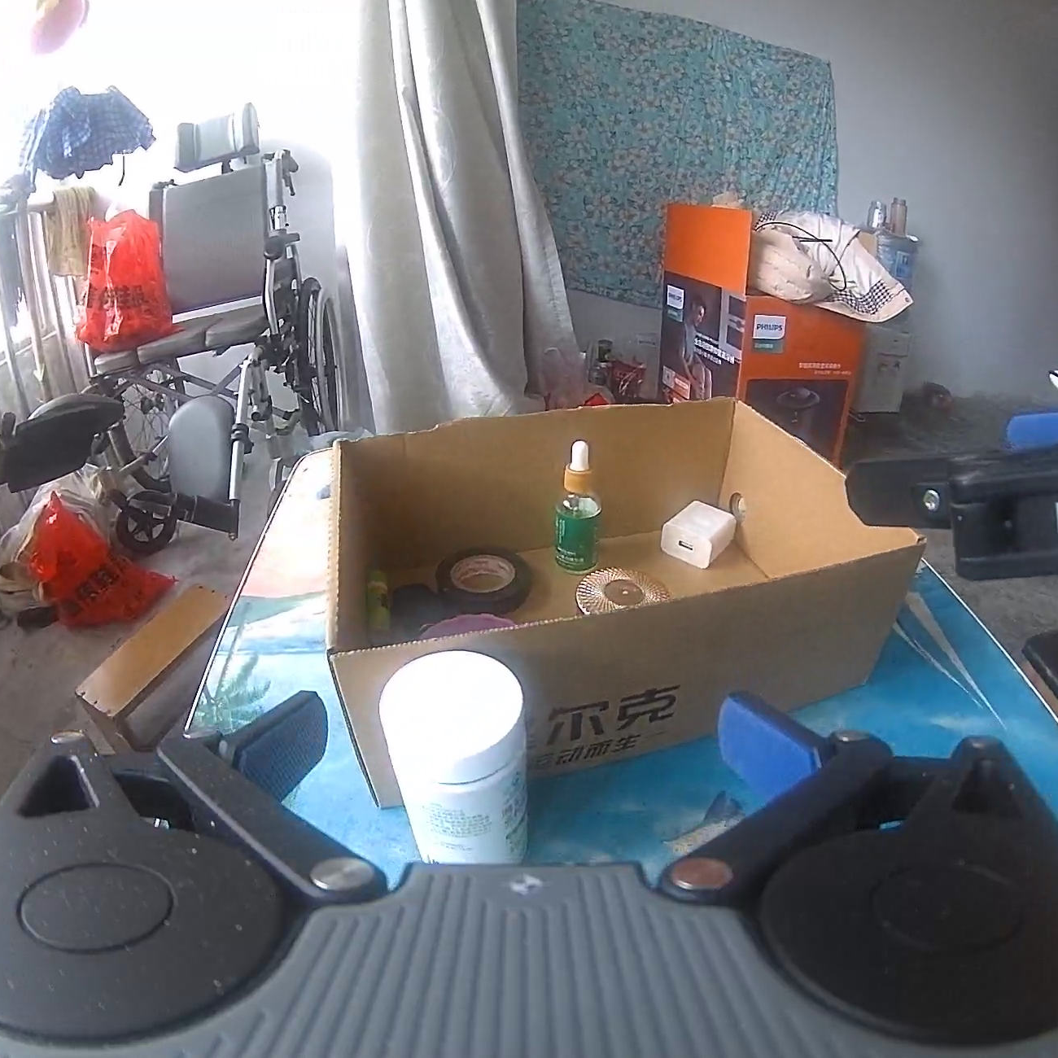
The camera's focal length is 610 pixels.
If the robot picked up the pale round cap at (452,710), it would carry it to the white charger block at (701,531) by moving it to the right in the frame.
For the brown cardboard box at (791,615) to get to the small green dropper bottle, it must be dragged across the image to the left.
toward the brown cardboard box at (791,615), the camera-relative depth direction for the small green dropper bottle: closer
